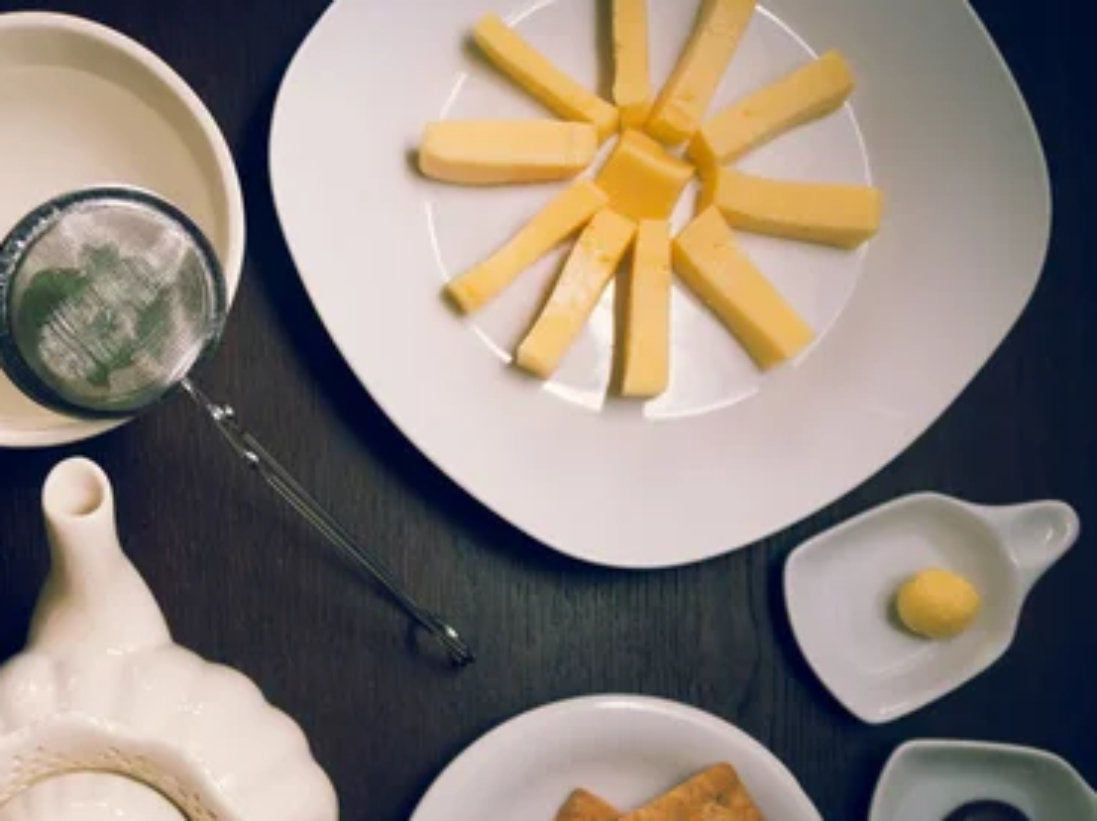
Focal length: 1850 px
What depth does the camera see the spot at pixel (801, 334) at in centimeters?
44.3
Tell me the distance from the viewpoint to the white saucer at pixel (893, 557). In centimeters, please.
45.2
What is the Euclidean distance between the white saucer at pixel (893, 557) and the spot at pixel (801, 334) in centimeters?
6.0
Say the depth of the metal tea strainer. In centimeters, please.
39.6
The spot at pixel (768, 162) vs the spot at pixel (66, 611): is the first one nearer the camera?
No
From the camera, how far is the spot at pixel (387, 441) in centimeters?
44.6
